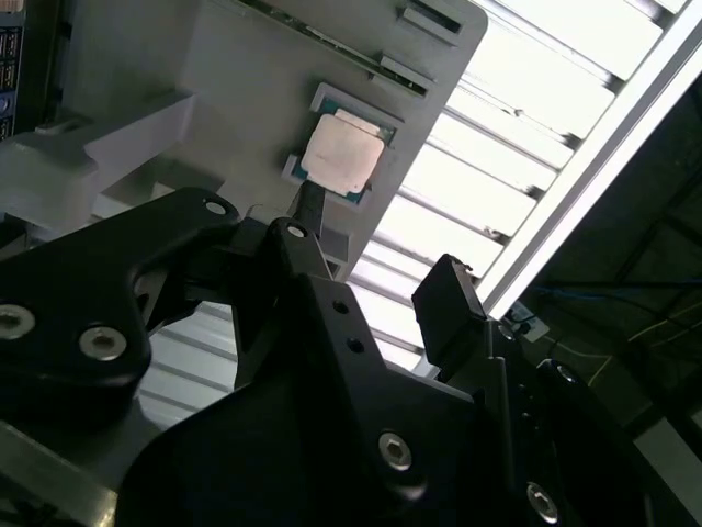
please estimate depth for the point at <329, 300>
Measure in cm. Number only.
8.6

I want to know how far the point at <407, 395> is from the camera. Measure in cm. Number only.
8.2

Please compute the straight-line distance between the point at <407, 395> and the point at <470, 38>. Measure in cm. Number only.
23.3

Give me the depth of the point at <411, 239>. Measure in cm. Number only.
32.0

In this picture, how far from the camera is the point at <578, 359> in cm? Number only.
140.4

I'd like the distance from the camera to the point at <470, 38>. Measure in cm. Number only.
24.8

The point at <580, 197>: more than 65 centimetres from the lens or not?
No

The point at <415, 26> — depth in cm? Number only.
24.6

